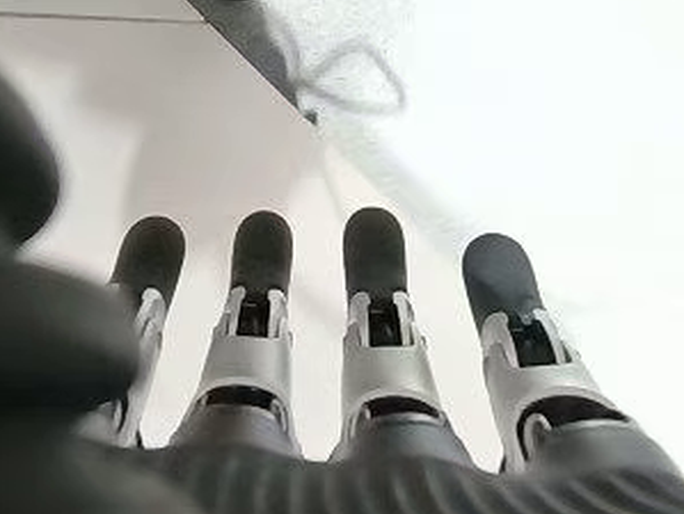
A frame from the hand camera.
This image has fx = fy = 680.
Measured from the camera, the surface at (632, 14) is 53.4 centimetres away.
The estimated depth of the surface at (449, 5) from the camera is 54.6 centimetres.
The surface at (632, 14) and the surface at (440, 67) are 14.2 centimetres apart.
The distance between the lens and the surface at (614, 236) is 58.0 centimetres.
